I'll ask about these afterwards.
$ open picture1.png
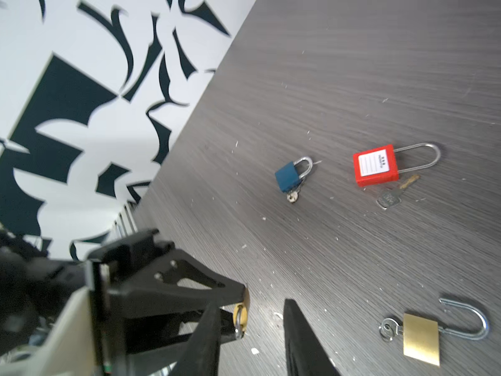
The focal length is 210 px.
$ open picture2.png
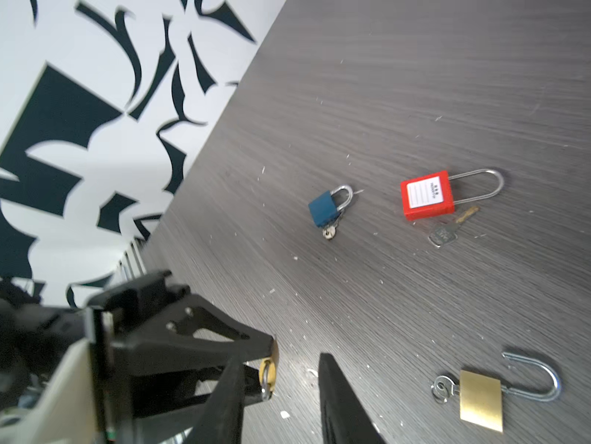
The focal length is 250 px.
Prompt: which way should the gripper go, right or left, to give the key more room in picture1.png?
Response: left

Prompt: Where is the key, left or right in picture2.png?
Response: right

